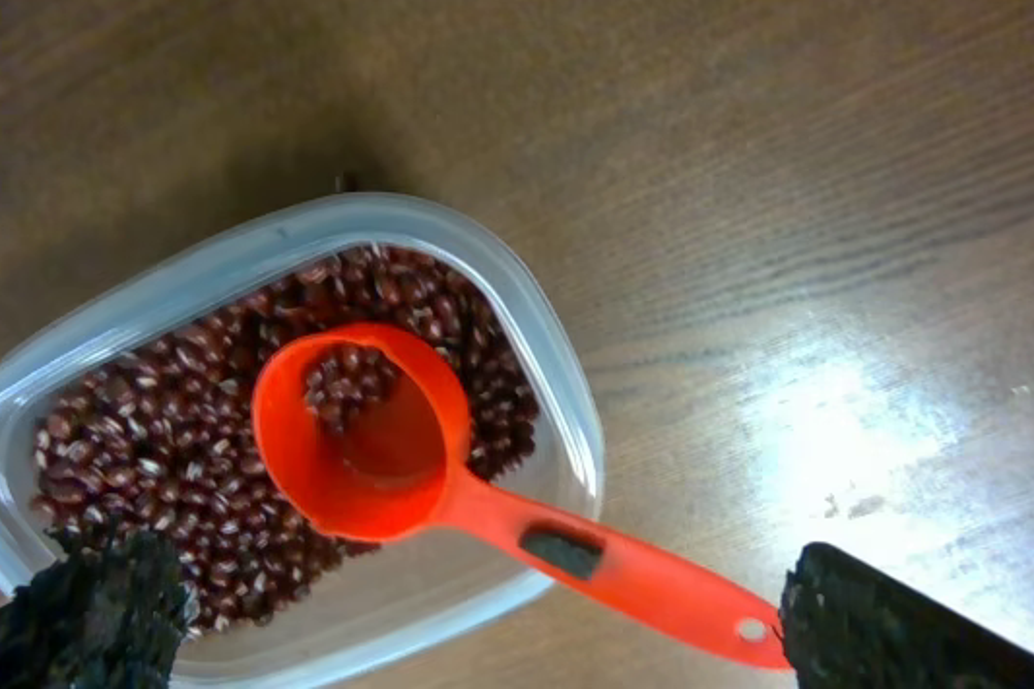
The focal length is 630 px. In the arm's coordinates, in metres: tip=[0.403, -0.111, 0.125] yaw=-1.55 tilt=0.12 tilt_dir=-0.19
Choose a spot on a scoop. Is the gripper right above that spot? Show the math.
Scoop: pixel (379, 484)
Going straight down, the gripper lands at: (486, 359)
Error right in the picture ~ -0.032 m
Error up in the picture ~ -0.035 m
Picture right, in the arm's axes = (cos(yaw), sin(yaw)) = (cos(-1.55), sin(-1.55)) = (0.021, -1.000)
Picture up, in the arm's axes = (-sin(yaw), cos(yaw)) = (1.000, 0.021)
Move = error right * picture right + error up * picture up = -0.032 * (0.021, -1.000) + (-0.035) * (1.000, 0.021) = (-0.036, 0.031) m
New position = tip + move = (0.403, -0.111) + (-0.036, 0.031) = (0.367, -0.080) m
Distance to move = sqrt((-0.036)**2 + 0.031**2) = 0.048 m
Lined up (within 0.02 m)? 0.048 >= 0.02, so no
